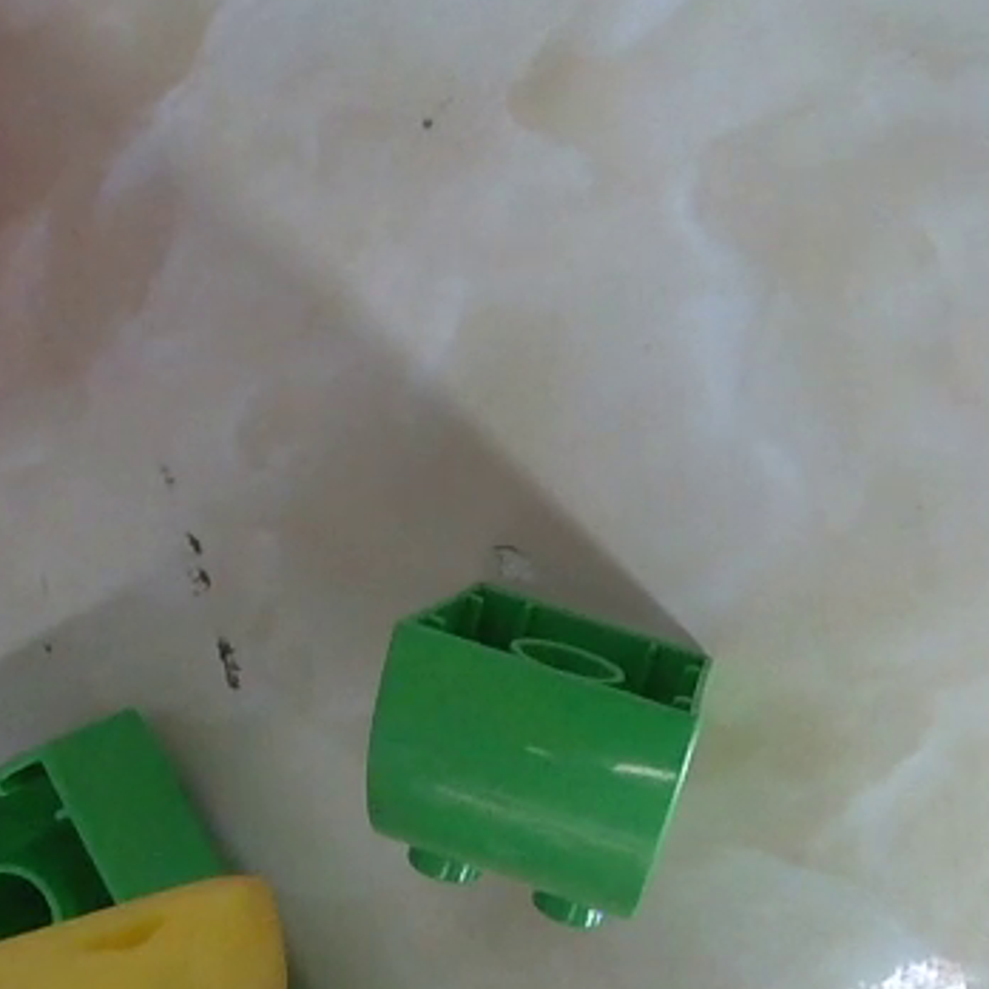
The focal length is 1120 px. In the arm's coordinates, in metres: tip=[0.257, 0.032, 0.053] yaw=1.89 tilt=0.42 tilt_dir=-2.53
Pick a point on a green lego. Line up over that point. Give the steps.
Green lego: at (532, 726)
Going straight down, the gripper lands at: (670, 864)
Error right in the picture ≈ -0.013 m
Error up in the picture ≈ 0.014 m
Picture right, in the arm's axes = (cos(yaw), sin(yaw)) = (cos(1.89), sin(1.89)) = (-0.314, 0.949)
Picture up, in the arm's axes = (-sin(yaw), cos(yaw)) = (-0.949, -0.314)
Move = error right × picture right + error up × picture up = -0.013 × (-0.314, 0.949) + 0.014 × (-0.949, -0.314) = (-0.009, -0.017) m
Goal = tip + move = (0.257, 0.032) + (-0.009, -0.017) = (0.248, 0.015) m
Distance to move = √((-0.009)² + (-0.017)²) = 0.019 m
Lined up before moving (within 0.02 m)? 0.019 < 0.02, so yes
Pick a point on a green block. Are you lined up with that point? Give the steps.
Green block: at (78, 828)
Going straight down, the gripper lands at: (670, 864)
Error right in the picture ≈ -0.066 m
Error up in the picture ≈ 0.000 m
Picture right, in the arm's axes = (cos(yaw), sin(yaw)) = (cos(1.89), sin(1.89)) = (-0.314, 0.949)
Picture up, in the arm's axes = (-sin(yaw), cos(yaw)) = (-0.949, -0.314)
Move = error right × picture right + error up × picture up = -0.066 × (-0.314, 0.949) + 0.000 × (-0.949, -0.314) = (0.021, -0.063) m
Goal = tip + move = (0.257, 0.032) + (0.021, -0.063) = (0.278, -0.031) m
Distance to move = √(0.021² + (-0.063)²) = 0.066 m
Lined up (within 0.02 m)? 0.066 ≥ 0.02, so no
